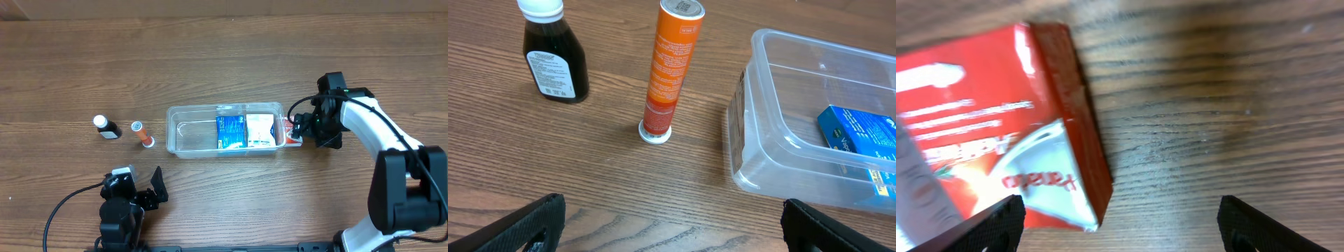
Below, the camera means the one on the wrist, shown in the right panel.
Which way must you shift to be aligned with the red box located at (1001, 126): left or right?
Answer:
Left, judging by the image.
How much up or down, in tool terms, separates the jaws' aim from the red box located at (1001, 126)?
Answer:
Jog 3.4 centimetres up.
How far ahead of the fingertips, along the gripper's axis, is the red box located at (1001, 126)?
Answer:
Something like 0.9 centimetres.
